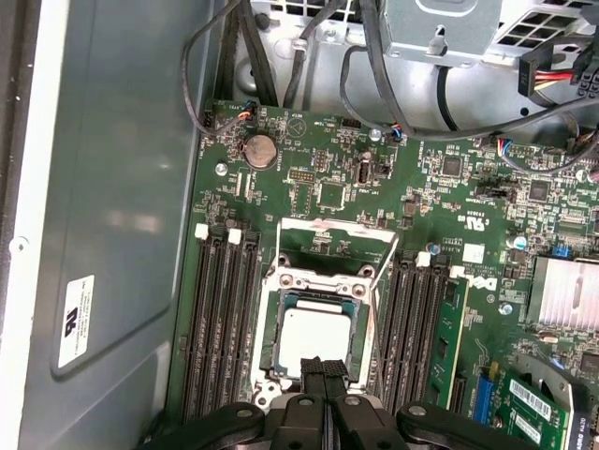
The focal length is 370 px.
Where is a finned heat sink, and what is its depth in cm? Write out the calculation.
Position in the image: (566, 292)
Edge pixels: (562, 327), (569, 260)
Span in pixels = √((569 - 562)² + (327 - 260)²) = 67 px
Real span ≈ 4.1 cm
Depth = focal length × real span / span in pixels = 370 × 4.1 / 67 = 22.6 cm
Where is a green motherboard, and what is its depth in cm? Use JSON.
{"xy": [309, 187], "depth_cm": 23.9}
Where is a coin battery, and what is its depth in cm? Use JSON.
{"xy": [260, 149], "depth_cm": 23.2}
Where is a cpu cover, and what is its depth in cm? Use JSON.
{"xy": [332, 226], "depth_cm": 23.9}
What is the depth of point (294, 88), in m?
0.249
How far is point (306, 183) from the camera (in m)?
0.239
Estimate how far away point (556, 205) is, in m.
0.237
